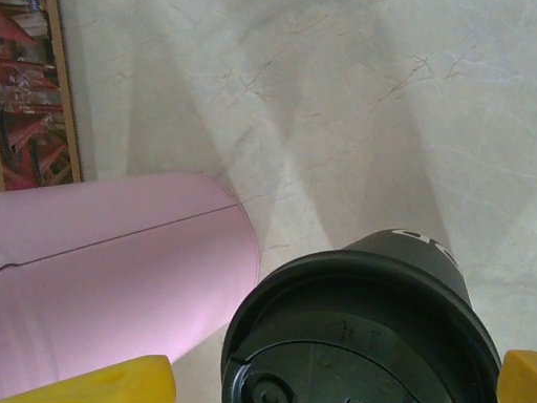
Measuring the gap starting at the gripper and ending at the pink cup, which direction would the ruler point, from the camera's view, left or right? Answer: left
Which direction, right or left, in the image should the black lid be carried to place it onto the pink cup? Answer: left
